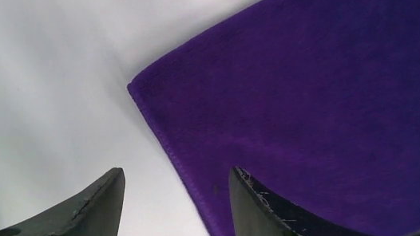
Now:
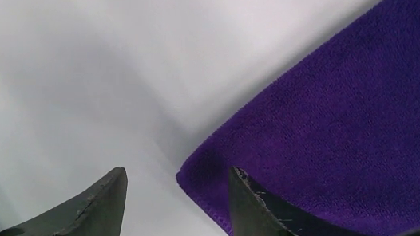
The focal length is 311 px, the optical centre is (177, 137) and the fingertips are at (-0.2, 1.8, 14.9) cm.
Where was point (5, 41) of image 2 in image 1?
out of view
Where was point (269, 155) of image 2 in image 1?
[209, 83]
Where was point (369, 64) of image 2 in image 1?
[298, 22]
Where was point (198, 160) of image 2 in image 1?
[147, 78]
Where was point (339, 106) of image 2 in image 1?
[270, 51]
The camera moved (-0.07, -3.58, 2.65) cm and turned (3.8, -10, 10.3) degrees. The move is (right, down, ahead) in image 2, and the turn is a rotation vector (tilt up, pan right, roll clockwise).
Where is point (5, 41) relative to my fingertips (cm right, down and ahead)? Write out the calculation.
In image 1: out of view, so can't triangulate
Depth by eye ≈ 17.1 cm
Right of the camera = (x − centre x) × depth ÷ focal length = (5 − 177) × 17.1 ÷ 311 = -9.5 cm
Down from the camera = (y − centre y) × depth ÷ focal length = (41 − 137) × 17.1 ÷ 311 = -5.3 cm
From the fingertips = (right, down, depth) − fingertips = (-9.5, -5.3, 17.1) − (-0.2, 1.8, 14.9) = (-9.3, -7.1, 2.2) cm
Between the fingers? no
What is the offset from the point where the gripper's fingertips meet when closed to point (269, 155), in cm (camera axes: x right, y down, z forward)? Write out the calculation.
In image 1: (209, 83)
Lens distortion: small
Corrected for the turn = (209, 83) rotated by (-3.8, 10, -10.3) degrees = (256, 93)
Shift in y = 93 − 155 = -62 px
Pixels from centre = 93 − 137 = -44 px
Depth = (focal length × move down − pixels from centre × move ahead) ÷ shift = (311 × (-3.58) − (-44) × 2.65) ÷ (-62) = (-1113.38 − (-116.6)) ÷ (-62) = -996.78 ÷ (-62) = 16.1 cm
Right of the camera = (x − centre x) × depth ÷ focal length = (269 − 177) × 16.1 ÷ 311 = 4.8 cm
Down from the camera = (y − centre y) × depth ÷ focal length = (155 − 137) × 16.1 ÷ 311 = 0.9 cm
From the fingertips = (right, down, depth) − fingertips = (4.8, 0.9, 16.1) − (-0.2, 1.8, 14.9) = (5.0, -0.9, 1.2) cm
Between the fingers? maybe
